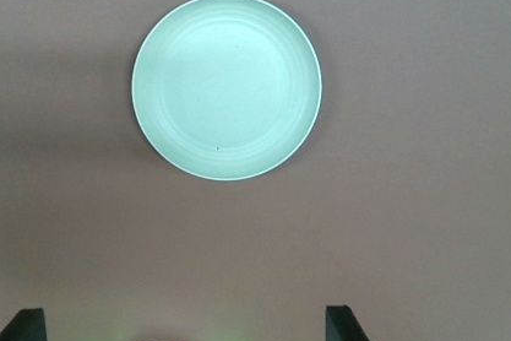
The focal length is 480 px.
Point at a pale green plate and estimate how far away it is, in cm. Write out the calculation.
Pixel: (227, 72)
Endpoints: (132, 87), (321, 87)
Apparent size = 321 - 132 = 189 px
Actual size ≈ 22.6 cm
Distance = focal length * actual size / apparent size = 480 * 22.6 / 189 = 57.4 cm
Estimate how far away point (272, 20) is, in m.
0.548
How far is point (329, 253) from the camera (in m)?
0.655
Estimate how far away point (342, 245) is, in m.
0.651
